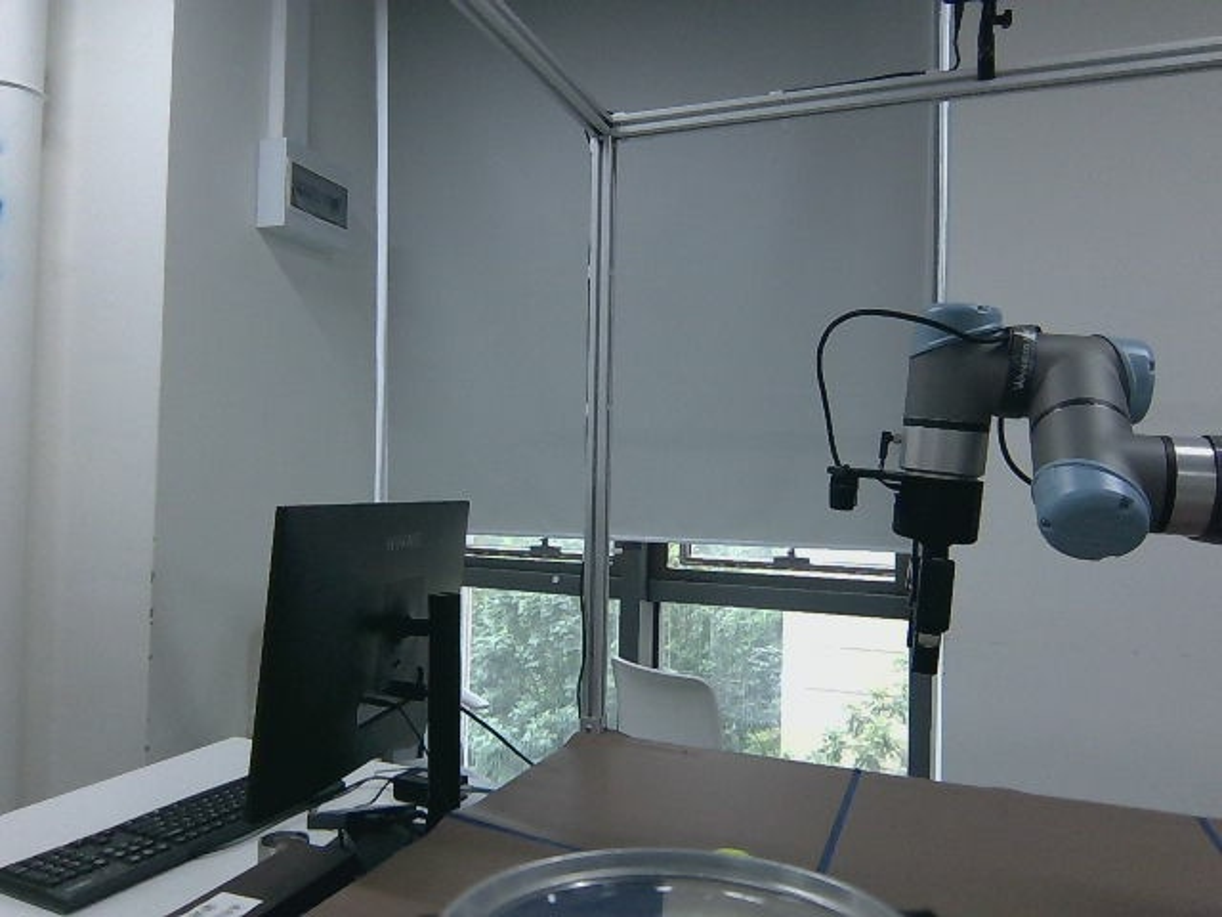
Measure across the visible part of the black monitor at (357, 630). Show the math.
True span ≈ 31.4 cm
Edges: (353, 768), (362, 505)
Apparent span = √((362 - 353)² + (768 - 505)²) = 263 px
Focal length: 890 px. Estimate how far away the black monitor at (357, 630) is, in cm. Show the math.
Distance from the camera = focal length × true span / apparent span = 890 × 31.4 / 263 = 106.3 cm
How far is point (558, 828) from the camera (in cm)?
96.3
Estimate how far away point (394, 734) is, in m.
1.14
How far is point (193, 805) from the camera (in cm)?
121.2
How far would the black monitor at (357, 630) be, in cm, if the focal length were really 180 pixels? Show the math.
Distance from the camera = focal length × true span / apparent span = 180 × 31.4 / 263 = 21.5 cm
